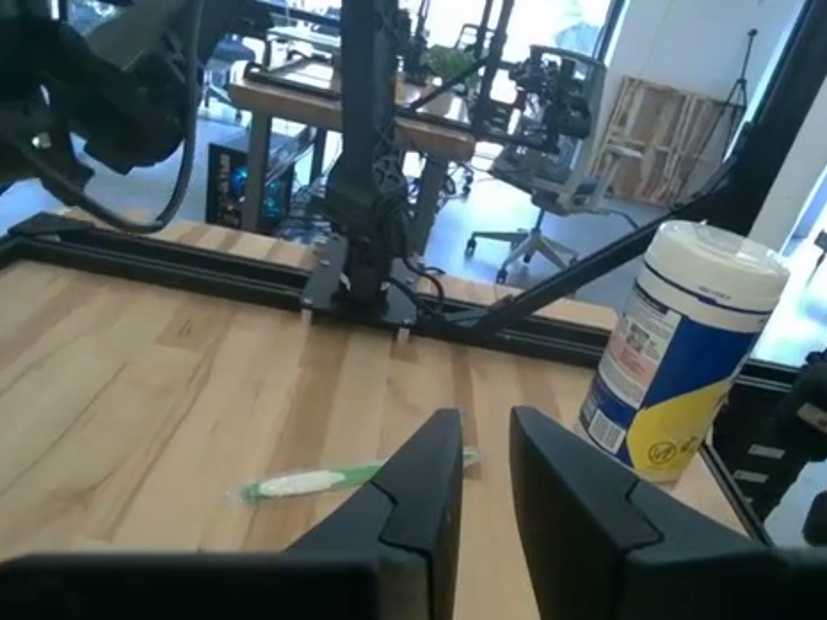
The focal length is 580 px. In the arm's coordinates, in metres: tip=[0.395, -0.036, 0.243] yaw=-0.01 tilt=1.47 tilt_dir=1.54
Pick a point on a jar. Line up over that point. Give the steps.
Jar: at (678, 349)
Going straight down, the gripper lands: below the picture
Gap right in the picture: about 0.206 m
Gap up in the picture: about 0.306 m
Picture right, in the arm's axes = (cos(yaw), sin(yaw)) = (cos(-0.01), sin(-0.01)) = (1.000, -0.010)
Picture up, in the arm's axes = (-sin(yaw), cos(yaw)) = (0.010, 1.000)
Move = gap right * picture right + gap up * picture up = 0.206 * (1.000, -0.010) + 0.306 * (0.010, 1.000) = (0.209, 0.304) m
Target = tip + move = (0.395, -0.036) + (0.209, 0.304) = (0.604, 0.268) m
Length of the move = sqrt(0.209^2 + 0.304^2) = 0.369 m
Lined up already (within 0.02 m)? 0.369 >= 0.02, so no
